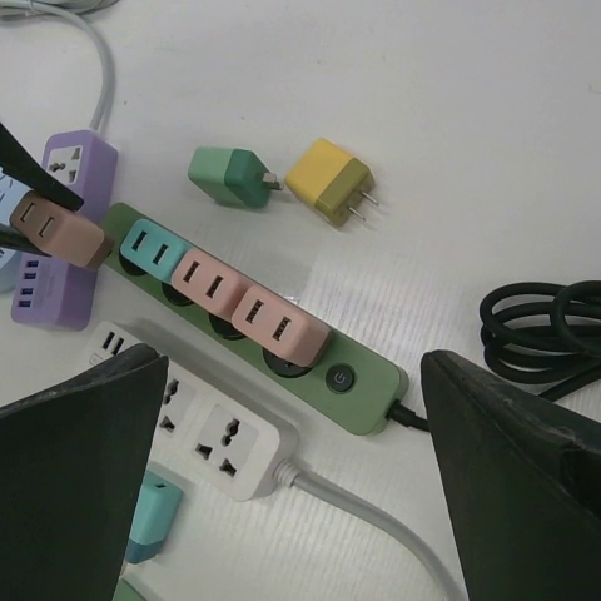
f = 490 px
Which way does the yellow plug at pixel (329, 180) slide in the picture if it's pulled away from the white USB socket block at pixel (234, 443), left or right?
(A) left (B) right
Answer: B
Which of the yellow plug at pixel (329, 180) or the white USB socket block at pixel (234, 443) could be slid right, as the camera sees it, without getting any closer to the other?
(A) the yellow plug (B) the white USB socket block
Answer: A
